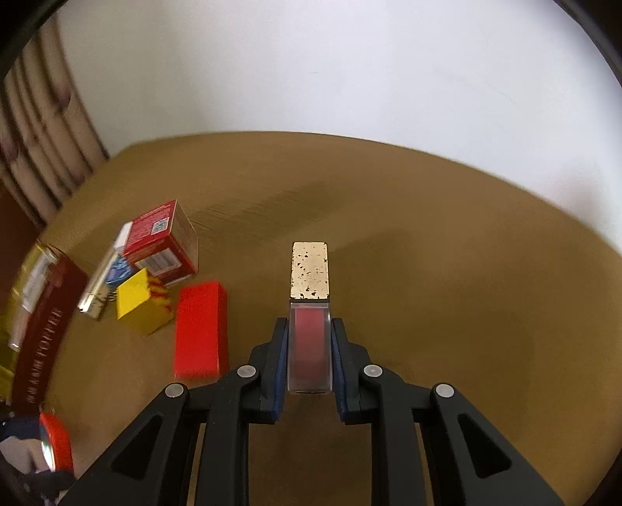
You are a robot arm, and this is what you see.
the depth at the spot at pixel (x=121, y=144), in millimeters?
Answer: The spot at pixel (x=121, y=144) sits about 512 mm away.
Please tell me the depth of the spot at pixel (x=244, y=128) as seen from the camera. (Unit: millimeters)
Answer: The depth is 334 mm.
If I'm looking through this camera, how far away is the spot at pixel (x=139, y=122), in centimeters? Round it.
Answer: Around 41 cm.
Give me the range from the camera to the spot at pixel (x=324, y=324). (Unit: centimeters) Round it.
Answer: 10 cm from the camera.
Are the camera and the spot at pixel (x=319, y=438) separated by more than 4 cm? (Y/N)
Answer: Y
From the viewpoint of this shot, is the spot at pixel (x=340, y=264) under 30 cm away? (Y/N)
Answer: Y
